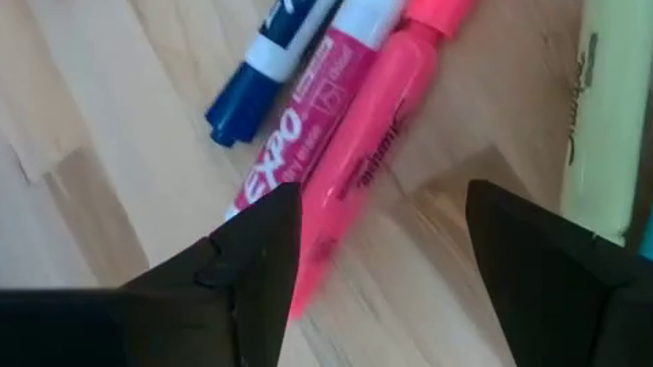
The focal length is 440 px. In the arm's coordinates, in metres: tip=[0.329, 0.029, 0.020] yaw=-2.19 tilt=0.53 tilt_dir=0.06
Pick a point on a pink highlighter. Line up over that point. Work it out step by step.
Pink highlighter: at (387, 109)
Where the gripper would land: (416, 191)
Error right in the picture ≈ -0.005 m
Error up in the picture ≈ 0.026 m
Picture right, in the arm's axes = (cos(yaw), sin(yaw)) = (cos(-2.19), sin(-2.19)) = (-0.580, -0.814)
Picture up, in the arm's axes = (-sin(yaw), cos(yaw)) = (0.814, -0.580)
Move = error right * picture right + error up * picture up = -0.005 * (-0.580, -0.814) + 0.026 * (0.814, -0.580) = (0.024, -0.011) m
Target = tip + move = (0.329, 0.029) + (0.024, -0.011) = (0.353, 0.018) m
Length of the move = sqrt(0.024^2 + (-0.011)^2) = 0.026 m
Already lined up (within 0.02 m)? 0.026 >= 0.02, so no
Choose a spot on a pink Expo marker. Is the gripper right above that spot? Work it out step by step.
Pink Expo marker: at (320, 97)
Where the gripper would land: (416, 191)
Error right in the picture ≈ -0.025 m
Error up in the picture ≈ 0.030 m
Picture right, in the arm's axes = (cos(yaw), sin(yaw)) = (cos(-2.19), sin(-2.19)) = (-0.580, -0.814)
Picture up, in the arm's axes = (-sin(yaw), cos(yaw)) = (0.814, -0.580)
Move = error right * picture right + error up * picture up = -0.025 * (-0.580, -0.814) + 0.030 * (0.814, -0.580) = (0.039, 0.003) m
Target = tip + move = (0.329, 0.029) + (0.039, 0.003) = (0.368, 0.032) m
Length of the move = sqrt(0.039^2 + 0.003^2) = 0.039 m
Lined up (within 0.02 m)? 0.039 >= 0.02, so no
